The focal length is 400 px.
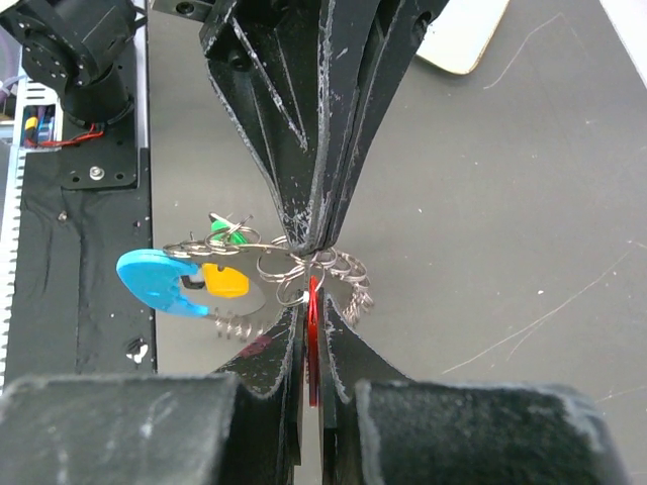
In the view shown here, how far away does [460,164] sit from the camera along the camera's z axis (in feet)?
1.57

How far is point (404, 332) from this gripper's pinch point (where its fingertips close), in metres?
0.27

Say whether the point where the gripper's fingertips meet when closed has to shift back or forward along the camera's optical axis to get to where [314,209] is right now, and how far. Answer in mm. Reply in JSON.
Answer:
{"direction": "back", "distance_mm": 20}

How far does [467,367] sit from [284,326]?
33.9cm

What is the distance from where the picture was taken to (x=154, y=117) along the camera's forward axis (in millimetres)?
434

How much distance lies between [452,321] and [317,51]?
35.3cm

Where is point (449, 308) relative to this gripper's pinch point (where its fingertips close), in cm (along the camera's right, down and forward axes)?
(13.4, 4.5, 26.1)

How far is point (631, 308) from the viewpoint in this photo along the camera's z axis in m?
0.45

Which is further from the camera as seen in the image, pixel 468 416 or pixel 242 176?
pixel 242 176

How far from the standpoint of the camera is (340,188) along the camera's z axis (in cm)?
13.0

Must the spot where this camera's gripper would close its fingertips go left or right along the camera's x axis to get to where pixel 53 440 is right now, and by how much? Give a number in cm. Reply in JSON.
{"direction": "left", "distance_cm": 1.7}

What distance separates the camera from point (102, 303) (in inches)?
13.89

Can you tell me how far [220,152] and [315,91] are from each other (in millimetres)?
335

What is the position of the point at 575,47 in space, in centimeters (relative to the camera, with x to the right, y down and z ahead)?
(38.4, -30.1, 59.6)

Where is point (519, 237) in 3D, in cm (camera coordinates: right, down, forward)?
(22.6, -0.9, 45.6)

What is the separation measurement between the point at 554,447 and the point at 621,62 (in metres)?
0.78

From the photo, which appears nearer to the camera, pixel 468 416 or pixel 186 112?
pixel 468 416

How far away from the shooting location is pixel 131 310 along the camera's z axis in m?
0.36

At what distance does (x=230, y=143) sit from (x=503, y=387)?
17.26 inches

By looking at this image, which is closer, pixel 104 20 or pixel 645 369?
pixel 104 20

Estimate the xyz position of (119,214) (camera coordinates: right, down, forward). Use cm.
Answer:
(-20.0, -3.0, 38.6)

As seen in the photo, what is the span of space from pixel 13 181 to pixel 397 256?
38.9cm

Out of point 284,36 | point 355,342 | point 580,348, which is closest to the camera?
point 355,342

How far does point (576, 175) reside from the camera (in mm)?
505

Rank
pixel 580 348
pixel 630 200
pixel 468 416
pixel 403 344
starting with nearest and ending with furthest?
pixel 468 416 → pixel 403 344 → pixel 580 348 → pixel 630 200

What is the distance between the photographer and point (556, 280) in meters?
0.44

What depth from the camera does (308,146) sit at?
0.13 m
